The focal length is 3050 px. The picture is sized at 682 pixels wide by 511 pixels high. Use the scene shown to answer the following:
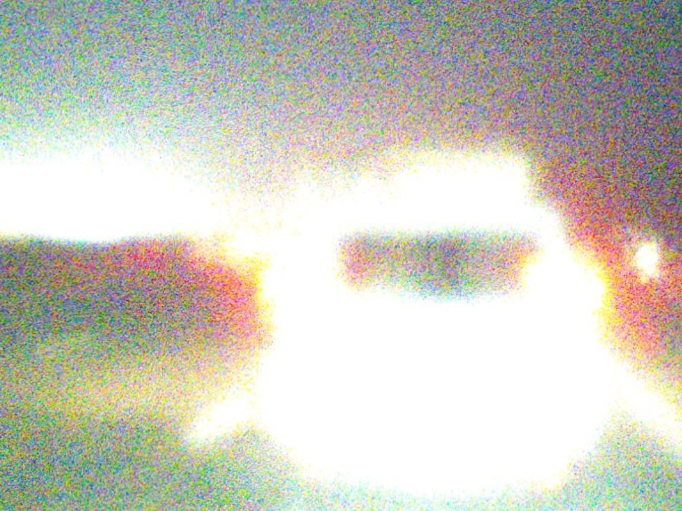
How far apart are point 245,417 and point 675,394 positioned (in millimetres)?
2198

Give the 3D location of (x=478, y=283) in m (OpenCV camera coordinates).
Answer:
(0.71, 0.14, 15.75)

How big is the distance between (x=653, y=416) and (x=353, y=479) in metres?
1.59

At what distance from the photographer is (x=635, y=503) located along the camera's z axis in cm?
1552

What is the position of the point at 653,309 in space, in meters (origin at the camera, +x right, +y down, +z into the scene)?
(1.62, 0.28, 15.81)

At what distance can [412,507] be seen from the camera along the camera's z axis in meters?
15.7

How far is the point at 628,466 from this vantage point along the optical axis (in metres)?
15.7

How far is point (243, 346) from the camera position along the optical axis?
15.8m

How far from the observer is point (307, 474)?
15656mm

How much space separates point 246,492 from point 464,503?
1110 millimetres

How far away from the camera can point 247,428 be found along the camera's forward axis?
1556 centimetres

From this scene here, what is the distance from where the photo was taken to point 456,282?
621 inches

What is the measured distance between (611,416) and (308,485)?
1.60 m

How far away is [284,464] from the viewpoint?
1573cm

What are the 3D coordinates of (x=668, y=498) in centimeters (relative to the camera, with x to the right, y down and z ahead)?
(166, 123, 1546)

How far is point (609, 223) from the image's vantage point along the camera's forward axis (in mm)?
15859
